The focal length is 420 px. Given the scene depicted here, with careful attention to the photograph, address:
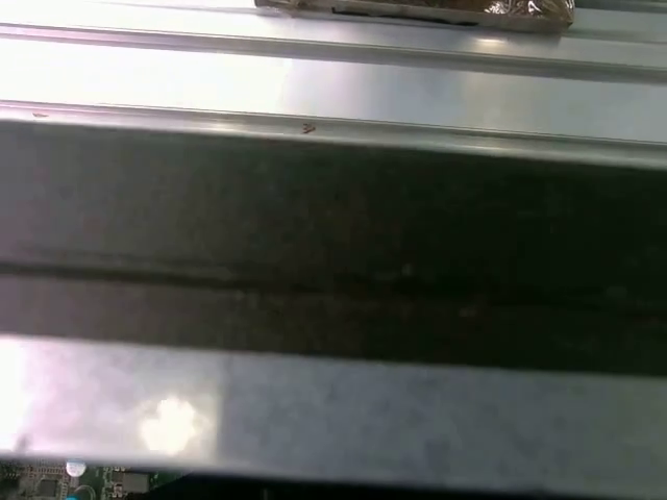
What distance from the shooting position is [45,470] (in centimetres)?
16.3

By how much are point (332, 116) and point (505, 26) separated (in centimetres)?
10.0

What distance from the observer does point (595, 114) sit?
0.210 meters

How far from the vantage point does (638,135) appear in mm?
208

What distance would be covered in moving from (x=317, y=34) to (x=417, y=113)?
65mm

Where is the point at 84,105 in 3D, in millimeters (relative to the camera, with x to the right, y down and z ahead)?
(-123, -74, 204)

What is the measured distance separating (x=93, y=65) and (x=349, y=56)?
12.9 centimetres

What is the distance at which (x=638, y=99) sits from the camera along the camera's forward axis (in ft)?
0.693

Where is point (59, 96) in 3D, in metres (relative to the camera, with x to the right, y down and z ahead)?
(-0.135, -0.079, 0.204)

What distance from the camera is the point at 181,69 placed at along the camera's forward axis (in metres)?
0.207

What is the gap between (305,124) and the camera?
0.208 metres

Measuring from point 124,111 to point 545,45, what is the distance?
217 mm

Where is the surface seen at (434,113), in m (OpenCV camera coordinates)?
(0.052, -0.072, 0.208)

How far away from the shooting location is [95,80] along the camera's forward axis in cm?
20.5

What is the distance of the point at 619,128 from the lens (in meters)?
0.209

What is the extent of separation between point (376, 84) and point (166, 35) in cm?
11.0

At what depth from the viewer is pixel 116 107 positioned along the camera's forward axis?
0.205 meters

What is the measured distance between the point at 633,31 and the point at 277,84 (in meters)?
0.188
